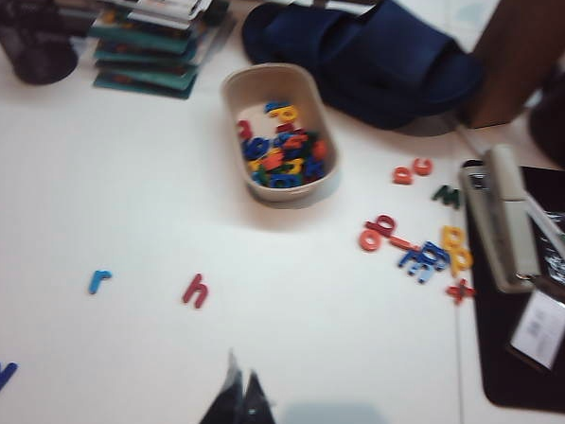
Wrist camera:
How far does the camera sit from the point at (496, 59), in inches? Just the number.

19.2

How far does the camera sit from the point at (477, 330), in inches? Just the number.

16.7

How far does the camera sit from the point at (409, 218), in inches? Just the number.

19.3

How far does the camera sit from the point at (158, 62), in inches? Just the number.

22.4

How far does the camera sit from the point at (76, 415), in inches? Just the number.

14.7

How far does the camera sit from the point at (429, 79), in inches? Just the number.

19.5

